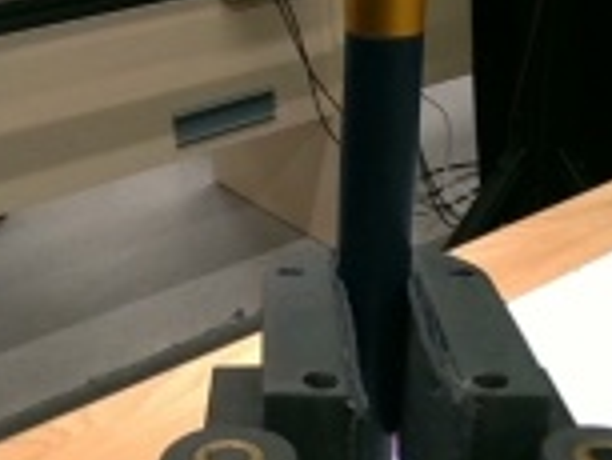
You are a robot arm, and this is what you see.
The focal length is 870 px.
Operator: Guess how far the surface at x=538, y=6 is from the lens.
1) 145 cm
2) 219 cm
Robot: 1) 145 cm
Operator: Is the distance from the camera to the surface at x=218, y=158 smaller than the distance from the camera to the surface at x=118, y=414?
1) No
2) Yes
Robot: 1) No
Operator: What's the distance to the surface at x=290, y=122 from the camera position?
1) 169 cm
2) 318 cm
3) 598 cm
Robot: 1) 169 cm
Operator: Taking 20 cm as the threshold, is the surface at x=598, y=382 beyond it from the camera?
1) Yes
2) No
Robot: 1) Yes
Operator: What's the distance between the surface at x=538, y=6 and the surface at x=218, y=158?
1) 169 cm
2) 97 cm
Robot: 2) 97 cm
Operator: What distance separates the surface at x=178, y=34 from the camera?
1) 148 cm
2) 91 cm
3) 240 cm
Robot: 1) 148 cm
